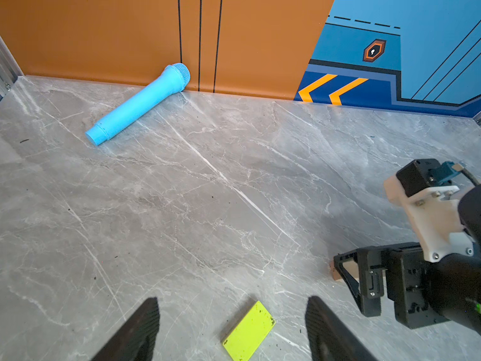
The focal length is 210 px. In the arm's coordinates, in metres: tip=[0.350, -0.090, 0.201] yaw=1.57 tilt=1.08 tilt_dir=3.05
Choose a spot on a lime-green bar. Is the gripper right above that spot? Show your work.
Lime-green bar: at (249, 333)
Spot straight below the gripper: (204, 333)
Offset right in the picture: about 0.050 m
Offset up in the picture: about -0.001 m
Picture right, in the arm's axes = (cos(yaw), sin(yaw)) = (cos(1.57), sin(1.57)) = (0.001, 1.000)
Picture up, in the arm's axes = (-sin(yaw), cos(yaw)) = (-1.000, 0.001)
Move = offset right * picture right + offset up * picture up = 0.050 * (0.001, 1.000) + (-0.001) * (-1.000, 0.001) = (0.001, 0.050) m
New position = tip + move = (0.350, -0.090) + (0.001, 0.050) = (0.351, -0.040) m
Distance to move = sqrt(0.001^2 + 0.050^2) = 0.050 m
Lined up (within 0.02 m)? 0.050 >= 0.02, so no
